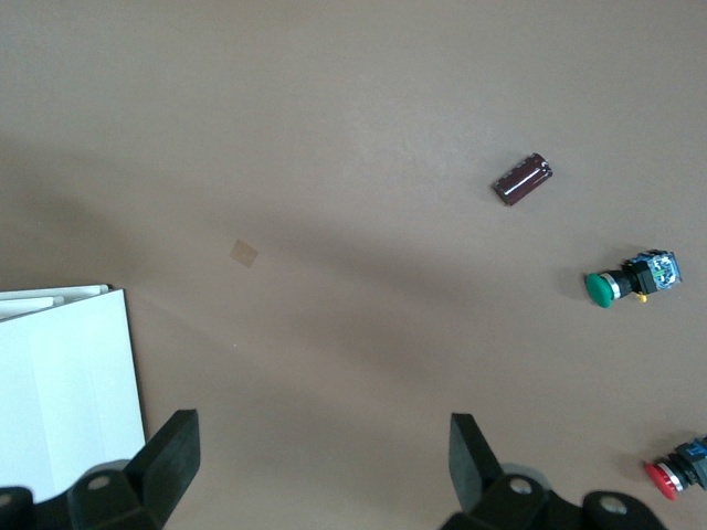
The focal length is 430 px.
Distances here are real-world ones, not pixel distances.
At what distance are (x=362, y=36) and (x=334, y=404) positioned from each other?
0.420m

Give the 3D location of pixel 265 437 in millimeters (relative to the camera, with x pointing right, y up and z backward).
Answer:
(-116, -219, -545)

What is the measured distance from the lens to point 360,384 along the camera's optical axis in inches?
20.26

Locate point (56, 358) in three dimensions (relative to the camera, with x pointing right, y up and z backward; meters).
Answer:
(-0.309, -0.094, -0.436)

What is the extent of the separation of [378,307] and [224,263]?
0.627ft

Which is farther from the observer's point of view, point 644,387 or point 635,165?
point 644,387

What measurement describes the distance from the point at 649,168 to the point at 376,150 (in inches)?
11.00

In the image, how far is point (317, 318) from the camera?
0.508 meters

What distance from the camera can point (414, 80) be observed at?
44.8cm

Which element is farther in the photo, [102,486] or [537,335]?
[537,335]

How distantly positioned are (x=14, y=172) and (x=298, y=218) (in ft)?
1.215

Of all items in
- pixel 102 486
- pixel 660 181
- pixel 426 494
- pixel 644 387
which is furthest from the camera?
pixel 426 494

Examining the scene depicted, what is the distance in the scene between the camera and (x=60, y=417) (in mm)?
435

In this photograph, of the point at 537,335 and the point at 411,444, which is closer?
the point at 537,335

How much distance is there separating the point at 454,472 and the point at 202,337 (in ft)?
1.490

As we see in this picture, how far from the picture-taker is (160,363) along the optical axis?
0.549 m

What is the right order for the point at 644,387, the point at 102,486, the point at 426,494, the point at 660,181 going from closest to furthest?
the point at 102,486, the point at 660,181, the point at 644,387, the point at 426,494

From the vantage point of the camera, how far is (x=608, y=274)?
17.13 inches

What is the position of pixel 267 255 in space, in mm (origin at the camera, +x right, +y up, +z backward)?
(-104, 13, -503)

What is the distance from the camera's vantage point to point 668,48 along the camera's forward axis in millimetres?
410

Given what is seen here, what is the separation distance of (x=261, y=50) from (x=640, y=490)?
2.158ft

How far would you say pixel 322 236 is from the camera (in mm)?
490

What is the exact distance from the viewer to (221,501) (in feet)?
1.874
